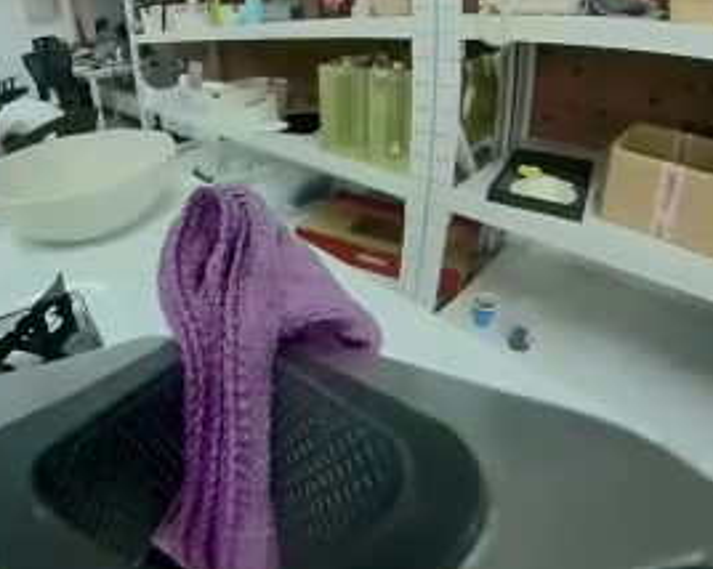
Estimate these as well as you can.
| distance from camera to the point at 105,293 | 15.1 in |
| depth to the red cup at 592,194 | Not found |
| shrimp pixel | Shrimp not found |
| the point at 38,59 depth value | 91.9 in |
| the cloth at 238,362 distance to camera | 3.7 in |
